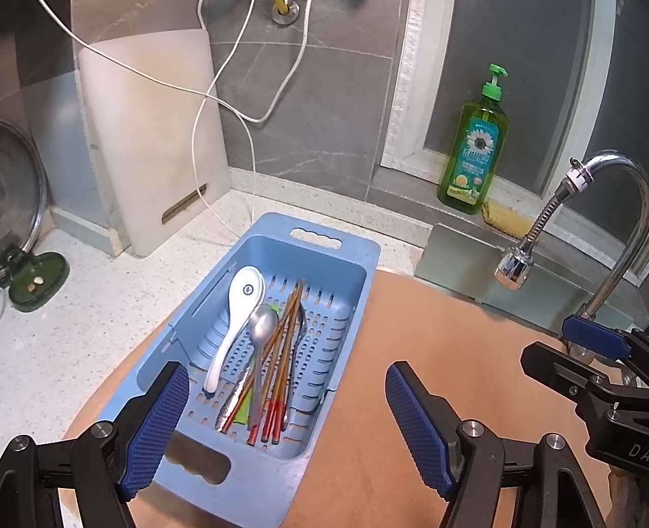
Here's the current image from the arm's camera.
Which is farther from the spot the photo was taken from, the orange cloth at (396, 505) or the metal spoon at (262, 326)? The metal spoon.
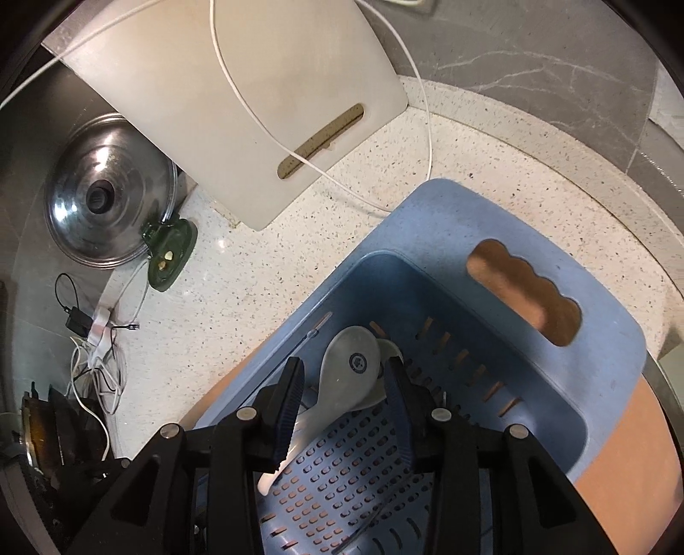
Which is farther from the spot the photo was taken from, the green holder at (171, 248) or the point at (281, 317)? The green holder at (171, 248).
